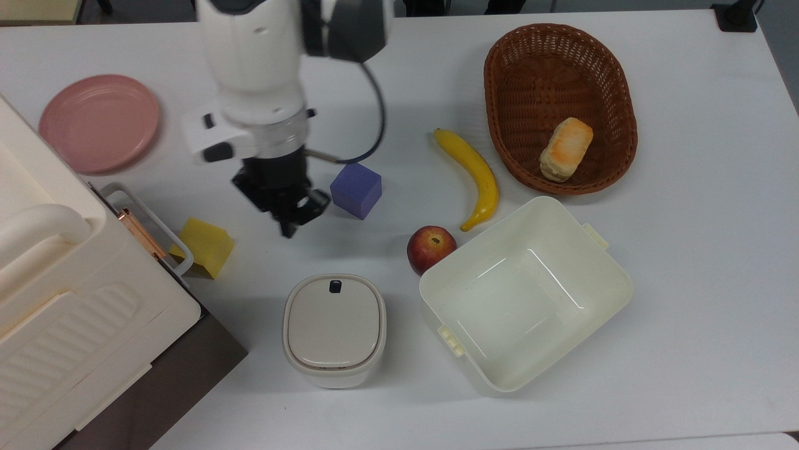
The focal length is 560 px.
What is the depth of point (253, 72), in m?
0.49
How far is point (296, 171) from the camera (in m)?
0.62
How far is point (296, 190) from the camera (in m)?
0.65
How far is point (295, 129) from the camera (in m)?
0.57
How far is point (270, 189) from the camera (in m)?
0.62
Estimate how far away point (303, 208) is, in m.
0.71
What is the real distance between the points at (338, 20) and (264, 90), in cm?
10.3
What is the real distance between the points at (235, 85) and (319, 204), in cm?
19.9
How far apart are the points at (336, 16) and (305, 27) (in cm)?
3.3
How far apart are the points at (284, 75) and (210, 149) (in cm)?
11.0
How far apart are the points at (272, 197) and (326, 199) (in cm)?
6.9
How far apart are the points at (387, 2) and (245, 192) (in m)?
0.29
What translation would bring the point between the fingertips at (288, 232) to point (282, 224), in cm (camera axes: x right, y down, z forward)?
-0.1, -1.1, -3.4
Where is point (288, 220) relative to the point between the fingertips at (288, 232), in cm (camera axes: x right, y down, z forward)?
1.0, -1.5, -4.7
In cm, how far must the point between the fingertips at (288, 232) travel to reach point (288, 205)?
8.0
